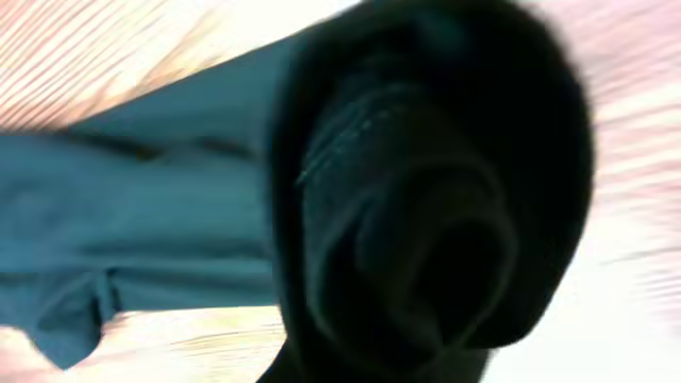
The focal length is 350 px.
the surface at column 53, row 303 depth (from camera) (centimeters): 30.1
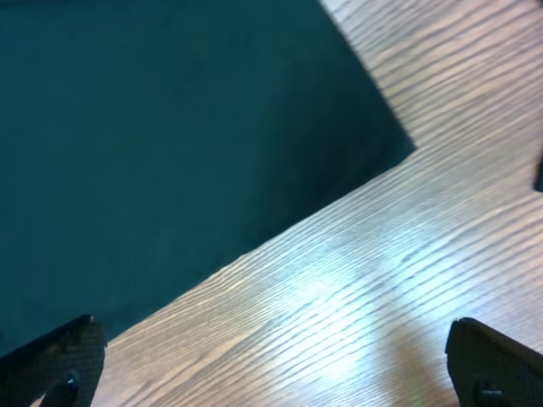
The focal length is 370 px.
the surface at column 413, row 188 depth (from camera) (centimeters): 31.0
